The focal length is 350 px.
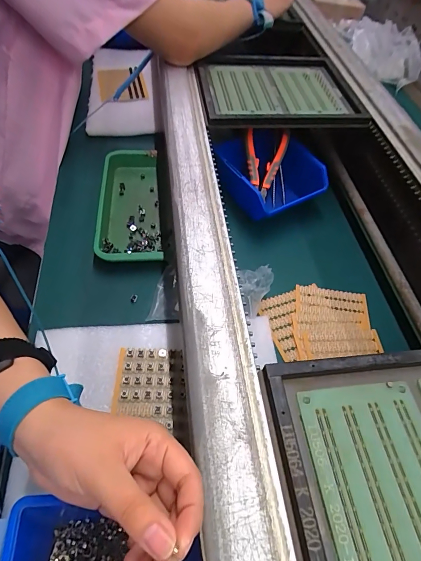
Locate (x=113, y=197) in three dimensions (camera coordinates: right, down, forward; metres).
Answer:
(-0.140, -0.120, 0.502)

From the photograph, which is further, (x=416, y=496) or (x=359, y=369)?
(x=359, y=369)

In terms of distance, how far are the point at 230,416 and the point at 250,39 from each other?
2.342 ft

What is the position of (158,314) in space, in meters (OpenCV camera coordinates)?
(-0.059, 0.039, 0.399)

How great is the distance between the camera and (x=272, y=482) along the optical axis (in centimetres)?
21.2

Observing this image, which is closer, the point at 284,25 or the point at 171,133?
the point at 171,133

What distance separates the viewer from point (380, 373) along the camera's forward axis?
26.4 centimetres

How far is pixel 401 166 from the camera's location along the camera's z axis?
16.90 inches

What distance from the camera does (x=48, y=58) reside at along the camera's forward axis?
1.506 ft

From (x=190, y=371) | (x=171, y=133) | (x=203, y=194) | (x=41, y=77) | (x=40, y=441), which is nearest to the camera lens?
(x=40, y=441)

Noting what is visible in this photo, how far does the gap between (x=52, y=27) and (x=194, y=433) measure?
19.50 inches

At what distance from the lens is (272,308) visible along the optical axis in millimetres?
416

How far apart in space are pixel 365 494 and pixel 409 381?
3.52 inches

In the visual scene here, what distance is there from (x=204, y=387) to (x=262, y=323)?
167 mm

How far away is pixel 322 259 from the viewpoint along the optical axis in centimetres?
51.4

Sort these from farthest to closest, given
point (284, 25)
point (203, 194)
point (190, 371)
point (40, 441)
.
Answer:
point (284, 25)
point (203, 194)
point (190, 371)
point (40, 441)

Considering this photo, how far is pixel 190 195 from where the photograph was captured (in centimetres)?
34.8

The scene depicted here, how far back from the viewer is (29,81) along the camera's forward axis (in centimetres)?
48.9

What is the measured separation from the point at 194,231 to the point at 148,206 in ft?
0.639

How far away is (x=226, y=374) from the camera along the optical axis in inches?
9.60

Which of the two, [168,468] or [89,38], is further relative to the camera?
[89,38]

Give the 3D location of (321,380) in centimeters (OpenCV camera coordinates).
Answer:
(8.2, 7.4, 25.6)

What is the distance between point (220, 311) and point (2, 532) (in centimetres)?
22.6
